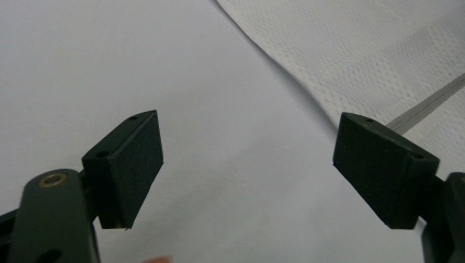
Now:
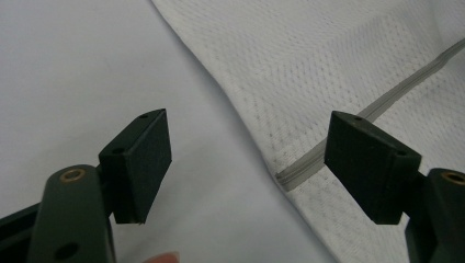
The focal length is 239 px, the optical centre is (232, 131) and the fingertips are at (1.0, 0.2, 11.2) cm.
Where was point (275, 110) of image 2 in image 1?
[348, 99]
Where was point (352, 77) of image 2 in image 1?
[407, 76]
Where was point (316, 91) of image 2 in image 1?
[376, 88]
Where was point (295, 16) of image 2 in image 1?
[350, 32]
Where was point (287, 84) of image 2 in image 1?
[352, 83]
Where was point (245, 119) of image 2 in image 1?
[325, 107]
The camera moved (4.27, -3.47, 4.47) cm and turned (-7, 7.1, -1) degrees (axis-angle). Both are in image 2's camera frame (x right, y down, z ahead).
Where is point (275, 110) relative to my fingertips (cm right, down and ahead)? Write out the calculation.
In image 1: (348, 99)
Lens distortion: small
Corrected for the turn = (348, 99) rotated by (7, -7.1, 1) degrees = (316, 73)
Shift in x = 316 - 275 = 41 px
Pixels from centre = 316 - 232 = 84 px
Depth = (focal length * move right - pixels from centre * move ahead) / shift = (239 * 4.27 - 84 * 4.47) / 41 = (1020.53 - 375.48) / 41 = 645.05 / 41 = 15.7 cm
Right of the camera = (x - centre x) * depth / focal length = (275 - 232) * 15.7 / 239 = 2.8 cm
Down from the camera = (y - centre y) * depth / focal length = (110 - 131) * 15.7 / 239 = -1.4 cm
Offset = (right, down, depth) - fingertips = (2.8, -1.4, 15.7) - (1.0, 0.2, 11.2) = (1.8, -1.6, 4.5) cm
Between the fingers? no
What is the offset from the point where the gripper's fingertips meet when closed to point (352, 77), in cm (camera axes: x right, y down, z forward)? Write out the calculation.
In image 1: (407, 76)
Lens distortion: small
Corrected for the turn = (407, 76) rotated by (7, -7.1, 1) degrees = (371, 53)
Shift in y = 53 - 77 = -24 px
Pixels from centre = 53 - 131 = -78 px
Depth = (focal length * move down - pixels from centre * move ahead) / shift = (239 * (-3.47) - (-78) * 4.47) / (-24) = (-829.33 - (-348.66)) / (-24) = -480.67 / (-24) = 20.0 cm
Right of the camera = (x - centre x) * depth / focal length = (352 - 232) * 20.0 / 239 = 10.0 cm
Down from the camera = (y - centre y) * depth / focal length = (77 - 131) * 20.0 / 239 = -4.5 cm
Offset = (right, down, depth) - fingertips = (10.0, -4.5, 20.0) - (1.0, 0.2, 11.2) = (9.0, -4.7, 8.8) cm
Between the fingers? no
